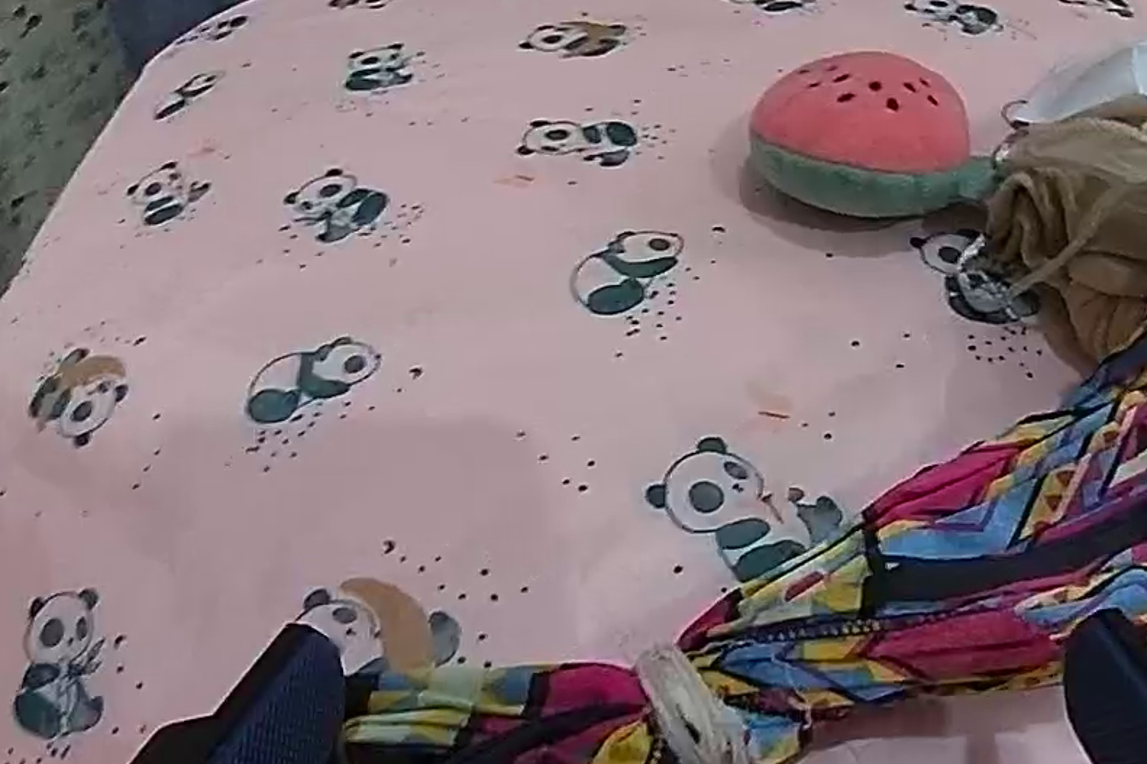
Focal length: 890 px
The answer for where the multicoloured patterned cloth near (984, 553) is vertically in the image relative to the whole watermelon toy is down.
Compared with the whole watermelon toy, the multicoloured patterned cloth near (984, 553) is, in distance from the camera, closer.
For horizontal centring in the image, the whole watermelon toy has to move to the left.
